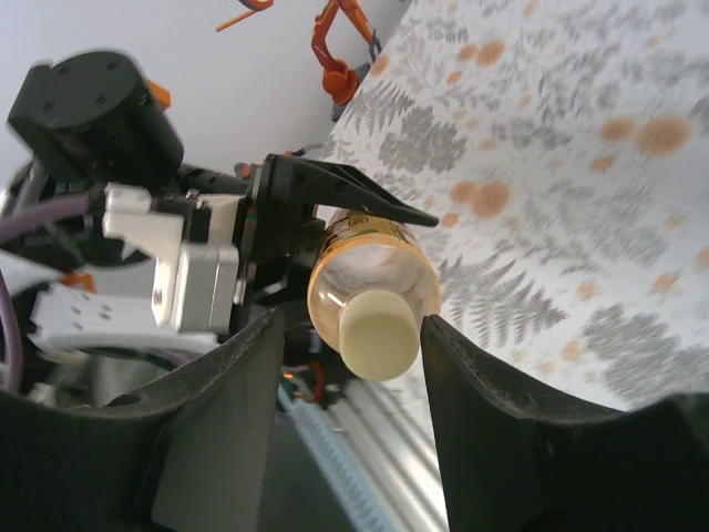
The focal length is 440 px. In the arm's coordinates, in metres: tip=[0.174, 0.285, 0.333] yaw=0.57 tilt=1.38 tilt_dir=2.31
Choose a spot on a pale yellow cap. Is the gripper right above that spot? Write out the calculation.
Pale yellow cap: pixel (379, 331)
Where the gripper would land: (363, 324)
Error right in the image ≈ 0.003 m
Error up in the image ≈ -0.002 m
Image right, in the arm's axes = (cos(yaw), sin(yaw)) = (cos(0.57), sin(0.57)) = (0.842, 0.540)
Image up, in the arm's axes = (-sin(yaw), cos(yaw)) = (-0.540, 0.842)
Move = error right × image right + error up × image up = 0.003 × (0.842, 0.540) + (-0.002) × (-0.540, 0.842) = (0.004, 0.000) m
Target = tip + move = (0.174, 0.285) + (0.004, 0.000) = (0.178, 0.285) m
Length of the move = √(0.004² + 0.000²) = 0.004 m
Lined up (within 0.02 m)? 0.004 < 0.02, so yes
